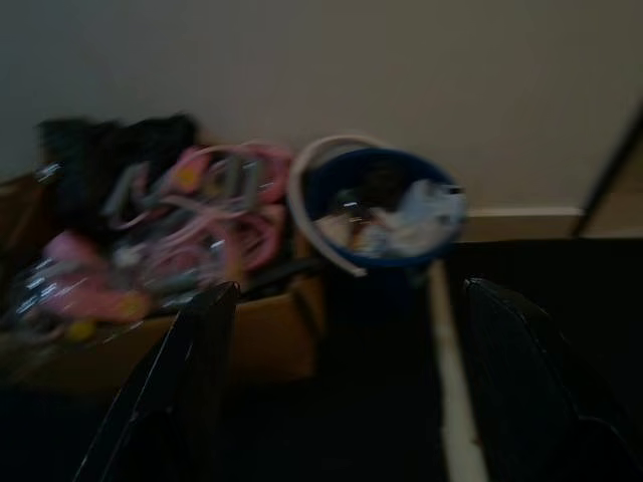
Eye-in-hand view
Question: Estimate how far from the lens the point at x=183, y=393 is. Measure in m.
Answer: 0.069 m

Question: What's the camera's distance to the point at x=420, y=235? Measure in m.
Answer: 0.708 m

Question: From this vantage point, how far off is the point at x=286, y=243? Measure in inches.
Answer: 27.4 in

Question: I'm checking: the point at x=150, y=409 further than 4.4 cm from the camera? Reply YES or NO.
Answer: YES

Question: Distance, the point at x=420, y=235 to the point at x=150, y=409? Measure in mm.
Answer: 673 mm

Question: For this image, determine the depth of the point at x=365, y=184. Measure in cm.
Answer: 79.2 cm

